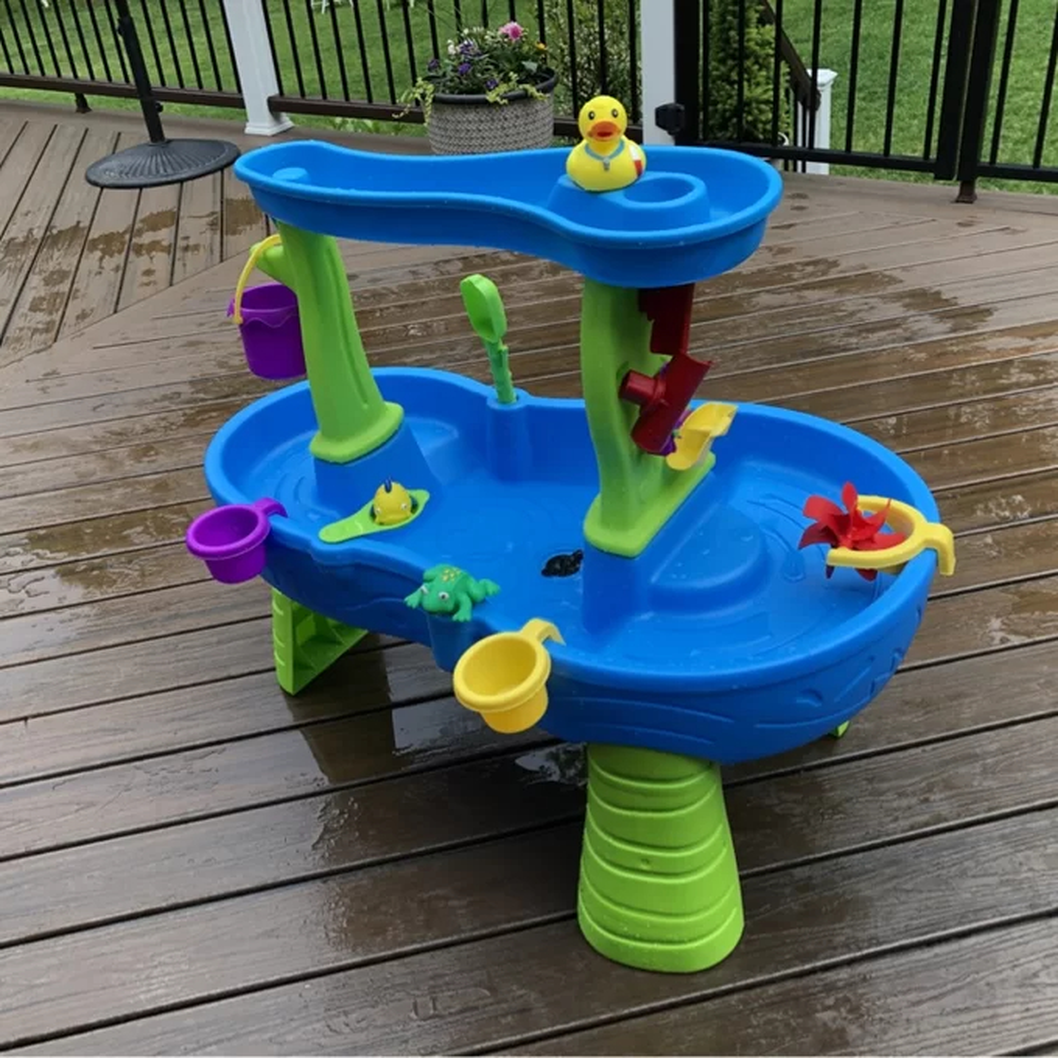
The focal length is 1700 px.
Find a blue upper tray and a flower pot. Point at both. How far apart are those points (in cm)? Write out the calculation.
Blue upper tray: pixel (529, 207), depth ≈ 157.8 cm
Flower pot: pixel (492, 122), depth ≈ 372.9 cm
Difference across the image ≈ 59.9 cm
Depth difference = 372.9 - 157.8 = 215.1 cm
Distance = √(difference across the image² + depth difference²) = √(59.9² + 215.1²) = 223.3 cm
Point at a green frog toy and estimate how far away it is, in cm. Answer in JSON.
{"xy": [450, 593], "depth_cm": 164.5}
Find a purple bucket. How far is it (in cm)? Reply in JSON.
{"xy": [234, 539], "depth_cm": 181.3}
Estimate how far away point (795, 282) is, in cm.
308.7
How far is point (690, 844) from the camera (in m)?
1.65
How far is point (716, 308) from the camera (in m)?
3.00
